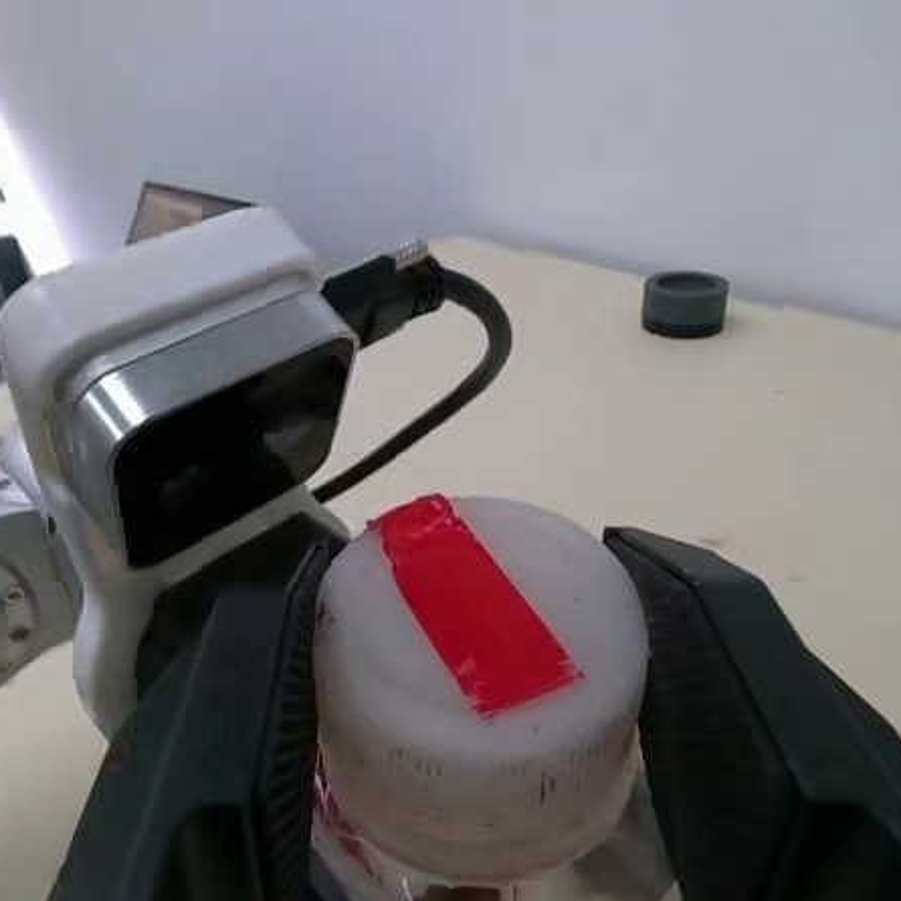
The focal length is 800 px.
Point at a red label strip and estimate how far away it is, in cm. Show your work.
Pixel: (502, 655)
Edge pixels: (428, 637), (507, 578)
Size in pixels = sqrt((507 - 428)^2 + (637 - 578)^2) = 99 px
Real size ≈ 1.1 cm
Depth = focal length * real size / size in pixels = 800 * 1.1 / 99 = 8.9 cm
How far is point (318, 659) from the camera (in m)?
0.087
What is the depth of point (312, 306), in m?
0.125
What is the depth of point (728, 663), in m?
0.069
